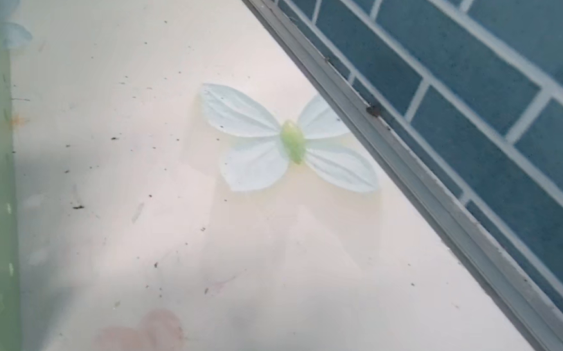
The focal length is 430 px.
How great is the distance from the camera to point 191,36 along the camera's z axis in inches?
12.41

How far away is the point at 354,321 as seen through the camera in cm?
20.5

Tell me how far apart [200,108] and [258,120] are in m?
0.037

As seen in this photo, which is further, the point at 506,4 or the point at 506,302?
the point at 506,4

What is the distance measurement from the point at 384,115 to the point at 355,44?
0.059m

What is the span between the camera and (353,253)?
0.749 ft

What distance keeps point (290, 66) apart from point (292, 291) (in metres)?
0.165

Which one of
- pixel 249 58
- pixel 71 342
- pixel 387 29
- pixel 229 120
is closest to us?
pixel 71 342

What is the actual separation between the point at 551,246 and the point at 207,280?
201 millimetres

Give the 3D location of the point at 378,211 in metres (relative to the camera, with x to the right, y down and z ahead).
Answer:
(0.048, 0.018, 0.250)

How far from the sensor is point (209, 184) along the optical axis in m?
0.232

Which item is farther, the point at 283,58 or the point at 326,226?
the point at 283,58

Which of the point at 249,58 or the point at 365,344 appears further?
the point at 249,58

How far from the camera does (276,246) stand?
218 millimetres

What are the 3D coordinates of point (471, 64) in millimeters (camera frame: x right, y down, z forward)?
(111, -64, 301)

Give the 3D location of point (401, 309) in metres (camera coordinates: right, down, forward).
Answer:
(0.051, 0.057, 0.216)

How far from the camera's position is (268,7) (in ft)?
1.315

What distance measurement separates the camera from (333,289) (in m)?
0.212

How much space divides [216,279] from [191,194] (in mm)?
48

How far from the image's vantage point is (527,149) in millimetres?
288

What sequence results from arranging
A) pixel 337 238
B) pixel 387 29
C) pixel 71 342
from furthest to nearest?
pixel 387 29, pixel 337 238, pixel 71 342

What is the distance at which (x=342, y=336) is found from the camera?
0.198 metres
